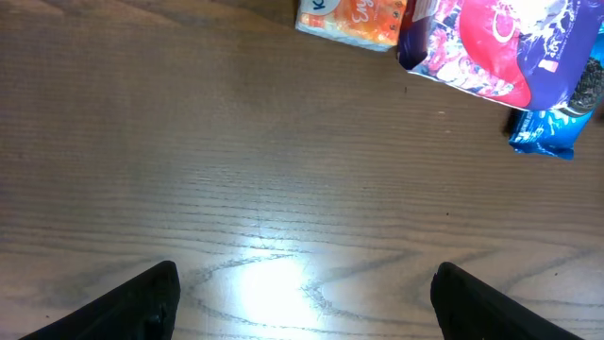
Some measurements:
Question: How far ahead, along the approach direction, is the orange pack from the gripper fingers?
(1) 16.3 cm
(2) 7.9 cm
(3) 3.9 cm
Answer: (1) 16.3 cm

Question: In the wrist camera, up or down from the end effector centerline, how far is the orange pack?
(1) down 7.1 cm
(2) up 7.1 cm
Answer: (2) up 7.1 cm

